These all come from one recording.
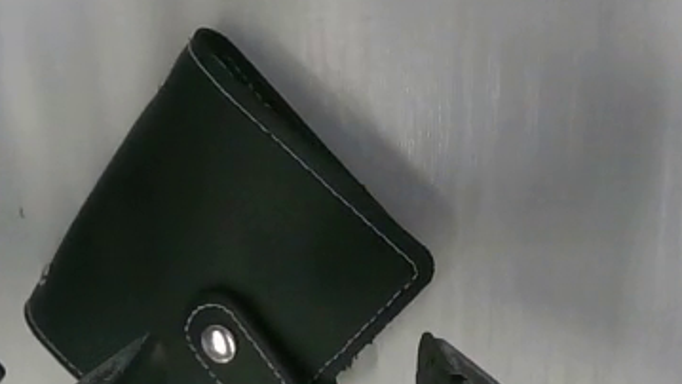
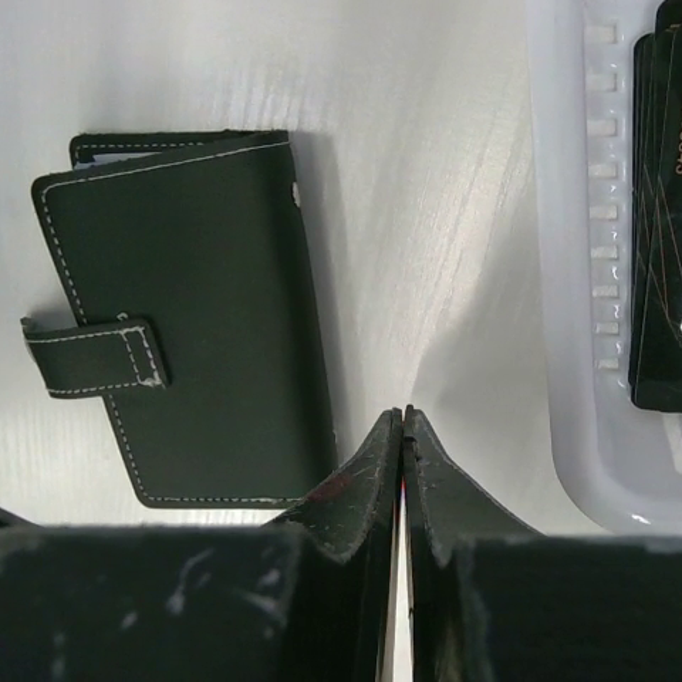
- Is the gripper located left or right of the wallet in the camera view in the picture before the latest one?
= right
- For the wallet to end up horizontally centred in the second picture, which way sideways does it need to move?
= right
